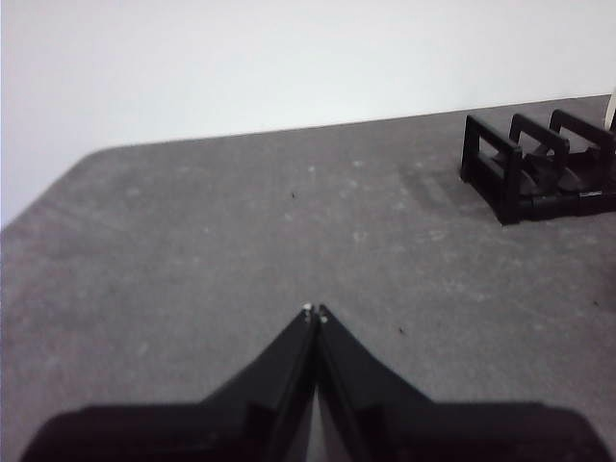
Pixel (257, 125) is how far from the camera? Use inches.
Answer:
30.2 inches.
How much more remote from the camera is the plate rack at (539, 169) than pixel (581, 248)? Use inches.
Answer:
3.5 inches.
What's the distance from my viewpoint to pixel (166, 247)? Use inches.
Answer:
17.7 inches.
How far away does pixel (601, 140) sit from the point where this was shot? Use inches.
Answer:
16.7 inches.
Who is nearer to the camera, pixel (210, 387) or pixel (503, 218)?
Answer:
Pixel (210, 387).
